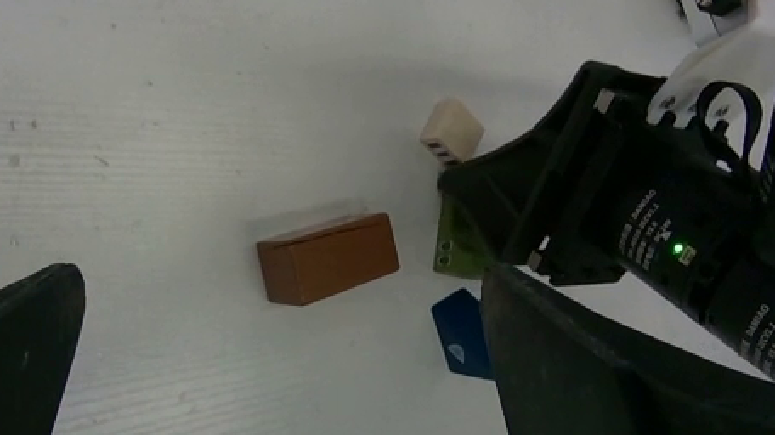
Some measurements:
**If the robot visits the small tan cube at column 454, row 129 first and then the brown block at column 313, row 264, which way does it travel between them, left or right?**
left

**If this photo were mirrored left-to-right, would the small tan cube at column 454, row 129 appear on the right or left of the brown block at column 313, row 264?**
left

